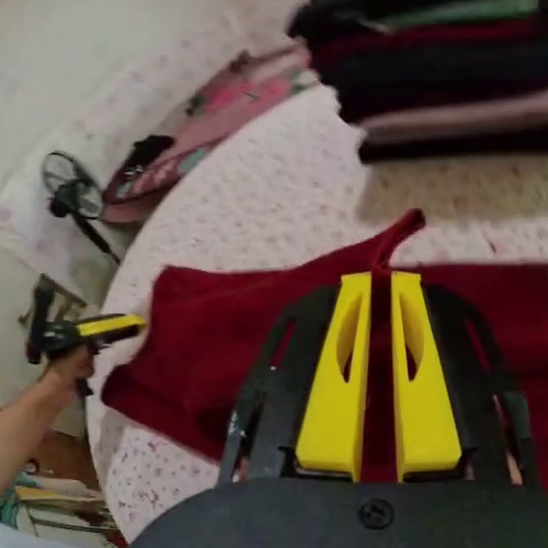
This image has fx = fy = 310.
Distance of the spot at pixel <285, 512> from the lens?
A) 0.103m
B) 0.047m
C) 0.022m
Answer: B
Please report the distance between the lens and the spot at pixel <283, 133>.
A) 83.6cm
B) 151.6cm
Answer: A
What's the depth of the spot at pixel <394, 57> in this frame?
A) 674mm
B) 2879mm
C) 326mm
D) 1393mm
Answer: C
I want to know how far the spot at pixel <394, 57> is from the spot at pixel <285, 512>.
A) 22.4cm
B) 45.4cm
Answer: B
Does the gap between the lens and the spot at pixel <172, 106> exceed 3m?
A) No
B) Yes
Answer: A
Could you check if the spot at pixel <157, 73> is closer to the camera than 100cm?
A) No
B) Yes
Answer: A
